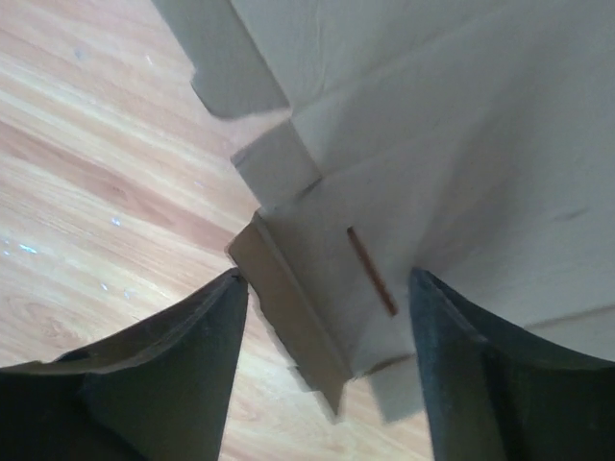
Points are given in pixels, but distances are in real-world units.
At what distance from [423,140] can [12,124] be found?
15.2cm

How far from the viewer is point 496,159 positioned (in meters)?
0.128

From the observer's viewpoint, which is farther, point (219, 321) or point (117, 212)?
point (117, 212)

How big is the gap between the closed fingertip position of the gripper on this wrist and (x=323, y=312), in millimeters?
23

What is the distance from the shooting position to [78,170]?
16.5 cm

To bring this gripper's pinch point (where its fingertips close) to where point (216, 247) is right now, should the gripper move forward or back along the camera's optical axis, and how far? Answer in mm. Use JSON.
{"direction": "forward", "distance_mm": 20}

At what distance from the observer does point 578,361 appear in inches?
2.57

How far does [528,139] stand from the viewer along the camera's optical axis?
0.122 m

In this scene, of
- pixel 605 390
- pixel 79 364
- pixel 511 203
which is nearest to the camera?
pixel 605 390

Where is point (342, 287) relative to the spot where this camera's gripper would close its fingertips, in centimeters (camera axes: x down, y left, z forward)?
(0.5, -1.2, 1.0)

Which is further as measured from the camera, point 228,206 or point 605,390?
point 228,206

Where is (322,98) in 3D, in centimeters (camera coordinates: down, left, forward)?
(-4.2, -0.5, 13.0)

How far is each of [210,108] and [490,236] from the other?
0.105 metres

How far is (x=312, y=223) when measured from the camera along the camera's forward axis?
5.82 inches

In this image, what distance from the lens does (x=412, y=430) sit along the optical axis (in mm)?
205

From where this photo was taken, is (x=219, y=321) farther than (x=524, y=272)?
No

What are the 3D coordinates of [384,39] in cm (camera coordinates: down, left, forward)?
(-5.5, -2.3, 11.7)

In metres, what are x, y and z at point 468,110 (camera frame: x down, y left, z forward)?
(-0.036, -0.049, 0.122)

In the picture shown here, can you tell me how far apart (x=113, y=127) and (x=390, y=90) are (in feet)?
0.325

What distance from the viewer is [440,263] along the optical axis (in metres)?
0.147

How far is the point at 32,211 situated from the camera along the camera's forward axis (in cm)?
18.1

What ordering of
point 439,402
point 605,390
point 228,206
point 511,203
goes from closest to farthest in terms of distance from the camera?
point 605,390
point 439,402
point 511,203
point 228,206

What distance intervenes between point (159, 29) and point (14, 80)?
6.2 centimetres

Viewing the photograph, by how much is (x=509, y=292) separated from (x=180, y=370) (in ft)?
0.392

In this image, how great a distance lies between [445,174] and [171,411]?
102 mm

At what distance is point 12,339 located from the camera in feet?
0.767

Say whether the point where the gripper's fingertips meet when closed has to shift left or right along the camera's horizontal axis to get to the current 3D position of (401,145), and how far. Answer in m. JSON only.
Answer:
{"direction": "right", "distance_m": 0.029}
